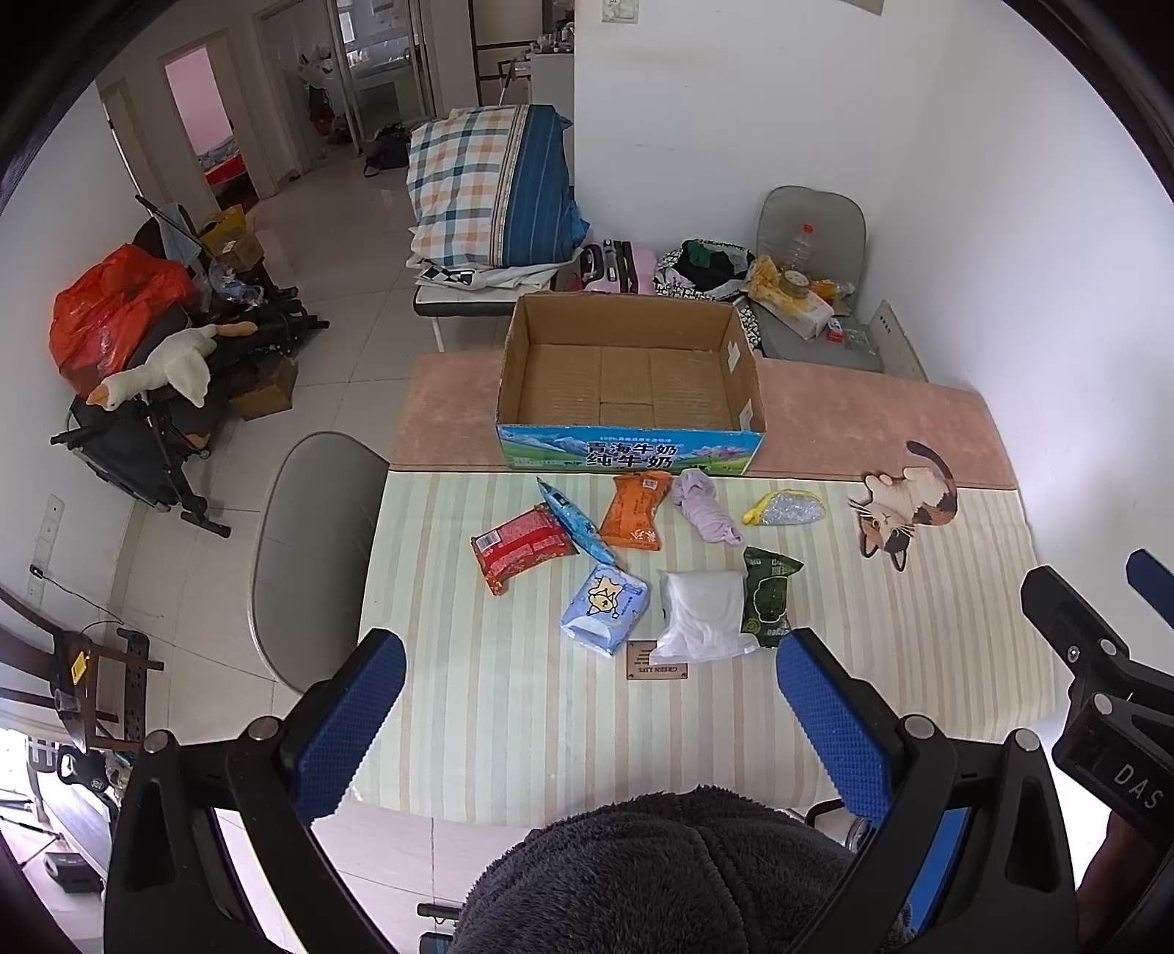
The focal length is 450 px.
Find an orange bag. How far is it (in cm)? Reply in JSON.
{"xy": [635, 511], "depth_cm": 56.9}
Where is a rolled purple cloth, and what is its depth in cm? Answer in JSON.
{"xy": [705, 507], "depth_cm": 55.7}
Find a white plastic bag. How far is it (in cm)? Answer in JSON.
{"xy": [701, 615], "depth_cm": 48.2}
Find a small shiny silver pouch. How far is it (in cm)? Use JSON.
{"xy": [786, 508], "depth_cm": 57.1}
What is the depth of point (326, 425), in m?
1.532
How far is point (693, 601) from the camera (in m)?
0.492
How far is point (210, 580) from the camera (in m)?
1.235
